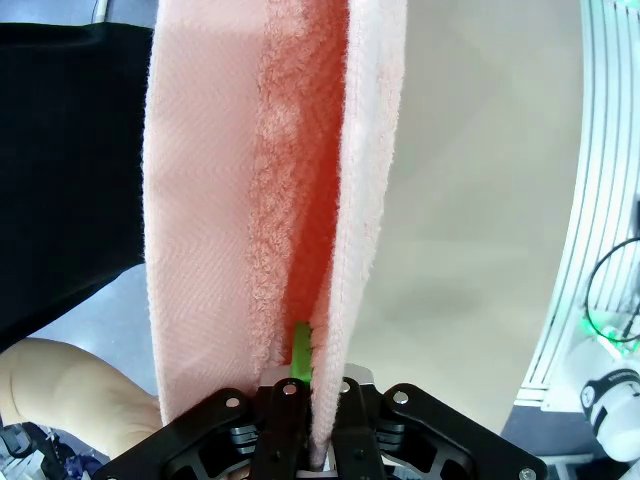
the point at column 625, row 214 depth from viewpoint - 0.495 metres
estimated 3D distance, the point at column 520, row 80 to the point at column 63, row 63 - 0.551 metres
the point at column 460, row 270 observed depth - 0.462 metres
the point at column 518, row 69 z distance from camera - 0.374 metres
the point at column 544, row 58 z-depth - 0.360 metres
